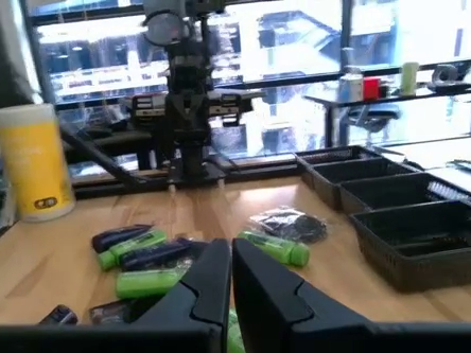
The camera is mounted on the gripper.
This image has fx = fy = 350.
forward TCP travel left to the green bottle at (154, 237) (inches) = 14
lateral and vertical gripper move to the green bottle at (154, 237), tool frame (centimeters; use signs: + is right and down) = -8, 18
